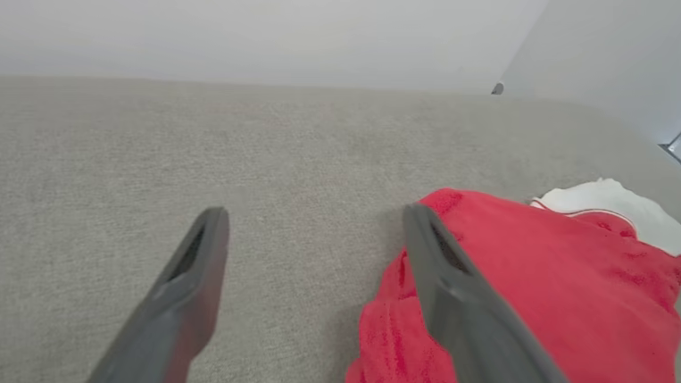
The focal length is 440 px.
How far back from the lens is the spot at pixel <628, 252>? It's 32.1cm away.
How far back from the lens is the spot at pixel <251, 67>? It's 55.8cm away.
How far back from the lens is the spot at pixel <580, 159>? It's 48.6cm away.
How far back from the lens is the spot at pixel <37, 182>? It's 26.7cm away.
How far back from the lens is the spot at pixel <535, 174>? It's 43.1cm away.
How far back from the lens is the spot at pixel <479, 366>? It's 6.7cm away.
